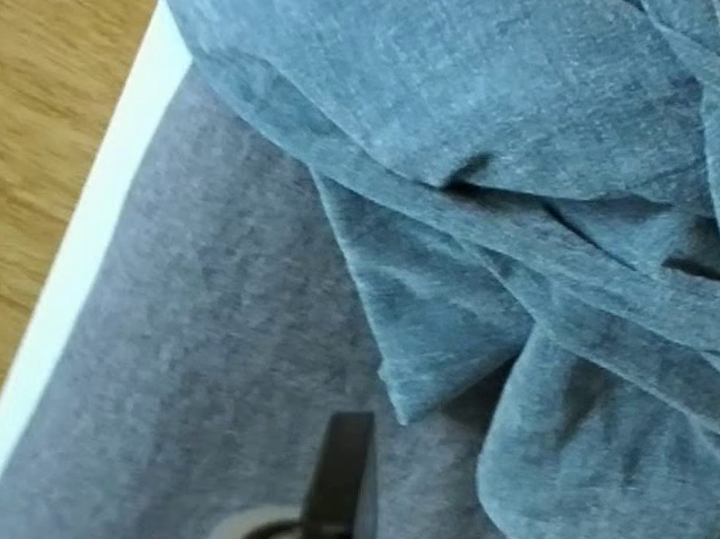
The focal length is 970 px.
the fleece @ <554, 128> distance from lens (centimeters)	56.1
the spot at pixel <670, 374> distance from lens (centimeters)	69.0
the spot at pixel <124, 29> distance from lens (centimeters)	116.7
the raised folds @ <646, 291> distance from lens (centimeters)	60.6
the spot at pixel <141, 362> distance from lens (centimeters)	83.5
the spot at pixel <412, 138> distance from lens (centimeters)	60.4
